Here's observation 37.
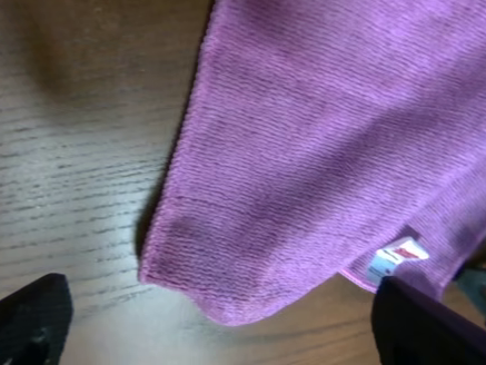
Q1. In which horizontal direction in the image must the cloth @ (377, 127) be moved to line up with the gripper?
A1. left

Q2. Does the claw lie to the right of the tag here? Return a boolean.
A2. false

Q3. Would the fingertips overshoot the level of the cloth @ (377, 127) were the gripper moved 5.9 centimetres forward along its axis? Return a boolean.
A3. false

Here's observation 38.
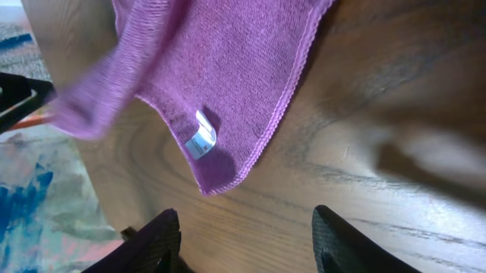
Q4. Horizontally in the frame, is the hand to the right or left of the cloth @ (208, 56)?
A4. right

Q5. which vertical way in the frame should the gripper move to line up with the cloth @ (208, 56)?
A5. up

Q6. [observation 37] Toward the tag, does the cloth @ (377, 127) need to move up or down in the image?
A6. down

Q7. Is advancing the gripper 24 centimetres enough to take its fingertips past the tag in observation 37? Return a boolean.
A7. true

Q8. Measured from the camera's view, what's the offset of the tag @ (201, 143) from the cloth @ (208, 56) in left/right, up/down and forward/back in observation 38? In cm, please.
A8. 0.9 centimetres left; 5.5 centimetres down; 2.9 centimetres forward

